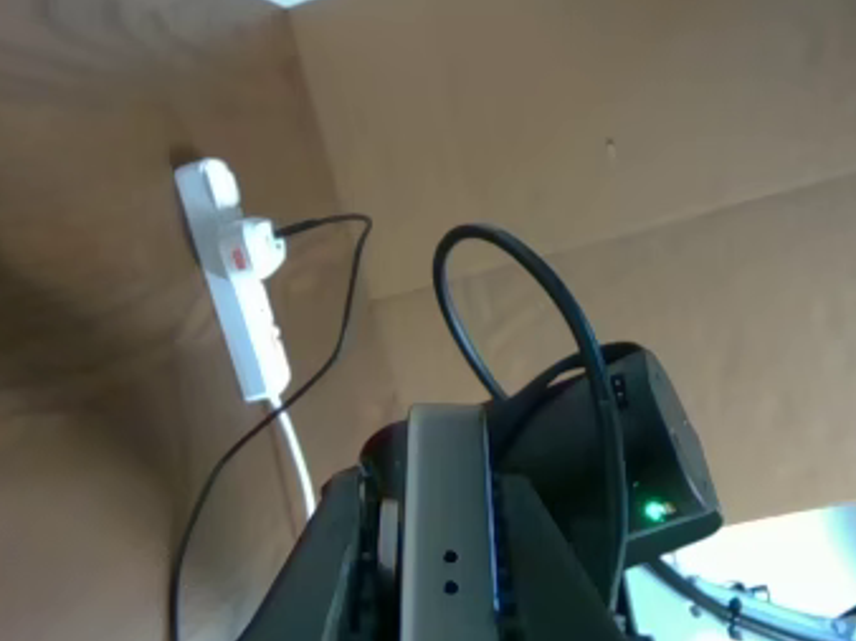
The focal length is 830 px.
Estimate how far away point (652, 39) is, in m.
1.04
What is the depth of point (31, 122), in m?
0.52
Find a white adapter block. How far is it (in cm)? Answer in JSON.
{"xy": [236, 241], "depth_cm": 68.0}
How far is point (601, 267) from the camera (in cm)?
107.3
